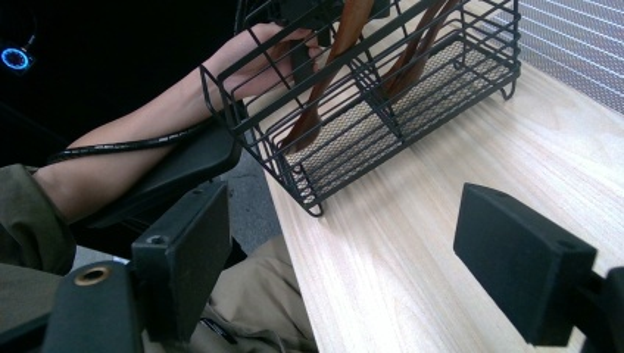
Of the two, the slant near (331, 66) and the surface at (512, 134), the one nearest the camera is the slant near (331, 66).
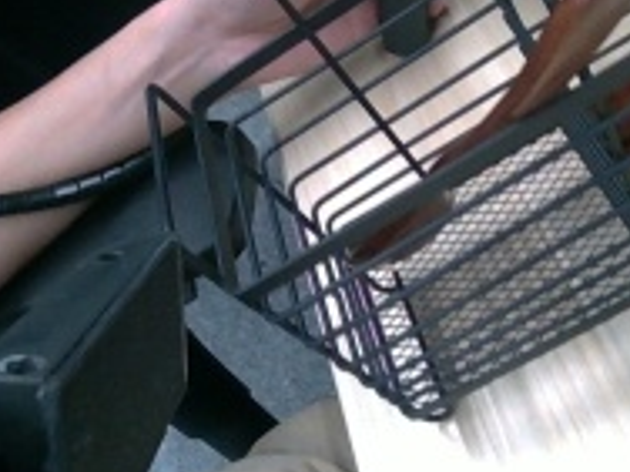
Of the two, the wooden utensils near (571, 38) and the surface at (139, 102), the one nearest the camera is the wooden utensils near (571, 38).
